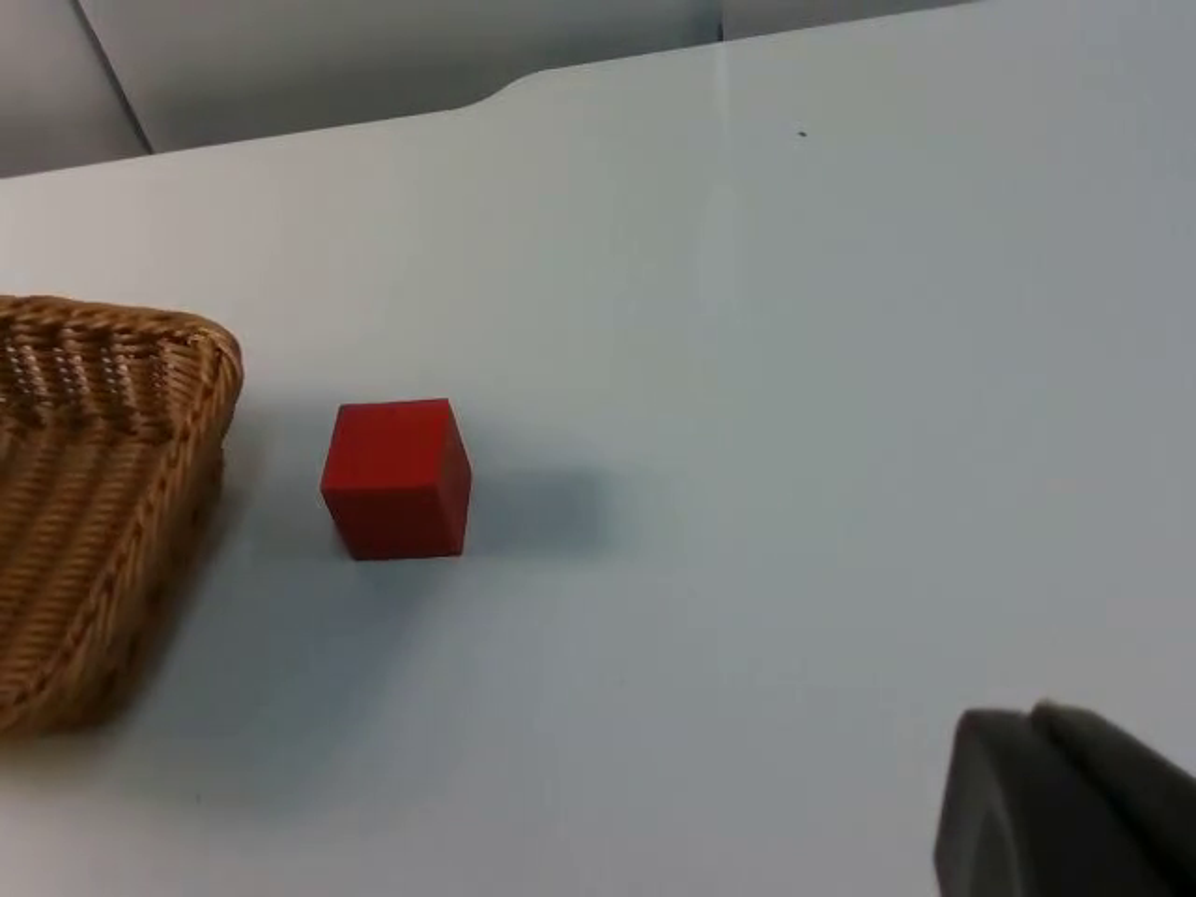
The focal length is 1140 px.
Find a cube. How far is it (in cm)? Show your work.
Location: (397, 479)
Endpoints: (392, 403), (401, 560)
Size in pixels = √((401 − 392)² + (560 − 403)²) = 157 px
Physical size ≈ 6.9 cm
Depth = focal length × physical size / size in pixels = 1140 × 6.9 / 157 = 50.1 cm
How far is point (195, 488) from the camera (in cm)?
48.8
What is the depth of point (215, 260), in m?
0.667
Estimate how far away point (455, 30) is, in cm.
76.5
